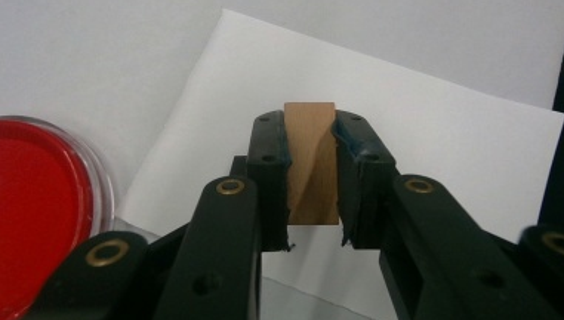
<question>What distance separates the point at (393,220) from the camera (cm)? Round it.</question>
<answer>8 centimeters</answer>
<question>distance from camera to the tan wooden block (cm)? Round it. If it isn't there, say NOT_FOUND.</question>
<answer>10 centimeters</answer>
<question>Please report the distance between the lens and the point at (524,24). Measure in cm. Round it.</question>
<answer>14 centimeters</answer>
